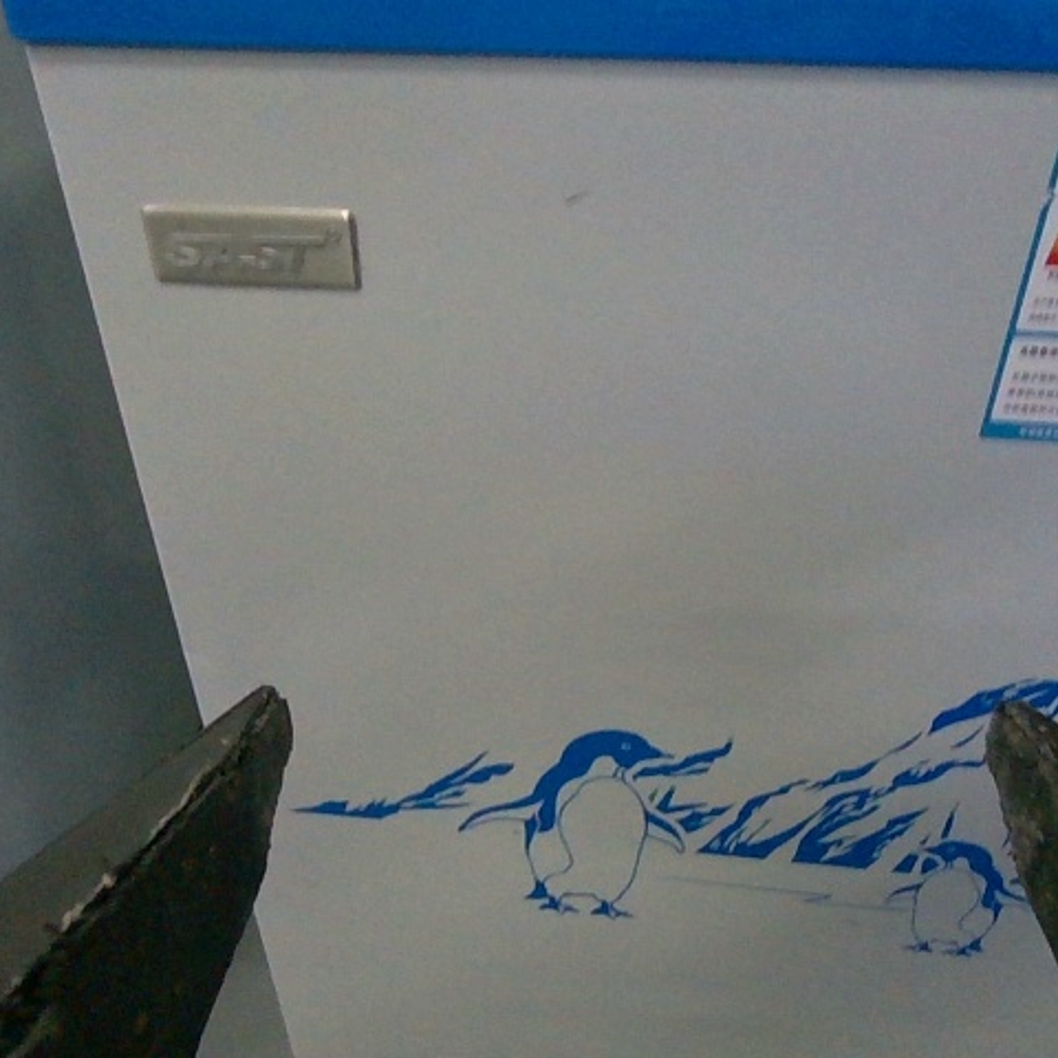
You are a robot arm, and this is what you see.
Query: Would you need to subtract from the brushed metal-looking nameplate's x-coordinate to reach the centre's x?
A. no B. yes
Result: A. no
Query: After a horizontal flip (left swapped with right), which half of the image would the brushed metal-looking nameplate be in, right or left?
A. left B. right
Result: B. right
